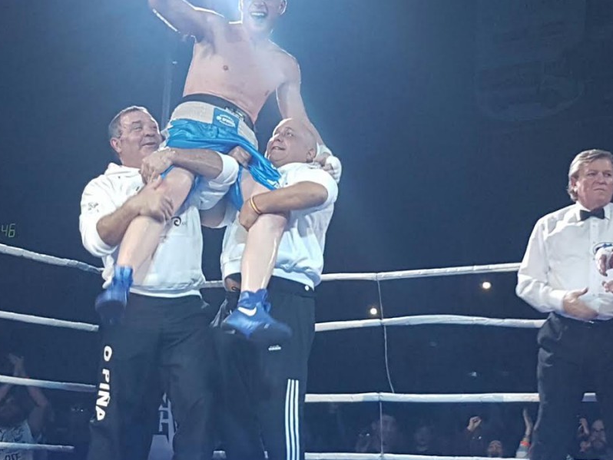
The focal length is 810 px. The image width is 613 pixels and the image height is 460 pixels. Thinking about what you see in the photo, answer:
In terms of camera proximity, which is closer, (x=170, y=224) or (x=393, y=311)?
(x=170, y=224)

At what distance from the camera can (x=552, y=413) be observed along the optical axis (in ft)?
7.02

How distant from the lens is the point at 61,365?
5.51 meters

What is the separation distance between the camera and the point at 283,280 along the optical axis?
225 cm

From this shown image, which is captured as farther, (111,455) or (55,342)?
(55,342)

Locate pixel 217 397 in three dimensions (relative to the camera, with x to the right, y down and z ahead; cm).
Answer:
(-24, 46, 222)

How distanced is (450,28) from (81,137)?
2591mm

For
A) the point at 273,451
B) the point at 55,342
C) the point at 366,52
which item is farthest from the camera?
the point at 55,342

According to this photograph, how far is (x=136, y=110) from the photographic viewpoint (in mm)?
2565

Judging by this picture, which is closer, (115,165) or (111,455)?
(111,455)

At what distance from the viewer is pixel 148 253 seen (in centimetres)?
221

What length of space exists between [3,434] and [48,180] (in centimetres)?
256

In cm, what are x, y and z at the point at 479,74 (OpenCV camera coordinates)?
(95, -86, 442)

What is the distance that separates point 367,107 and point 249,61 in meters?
2.33

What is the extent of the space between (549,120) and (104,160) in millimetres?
2871

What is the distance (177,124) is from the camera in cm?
239

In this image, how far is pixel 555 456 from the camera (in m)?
2.12

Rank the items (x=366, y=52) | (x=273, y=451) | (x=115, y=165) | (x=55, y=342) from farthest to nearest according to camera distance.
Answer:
(x=55, y=342) > (x=366, y=52) > (x=115, y=165) > (x=273, y=451)

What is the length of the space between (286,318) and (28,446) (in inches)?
39.0

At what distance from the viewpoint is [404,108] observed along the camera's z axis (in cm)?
474

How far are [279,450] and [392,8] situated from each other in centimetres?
325

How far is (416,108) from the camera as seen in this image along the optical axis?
4.71 metres

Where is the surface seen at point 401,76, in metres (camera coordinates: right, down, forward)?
(0.56, -0.90, 4.72)
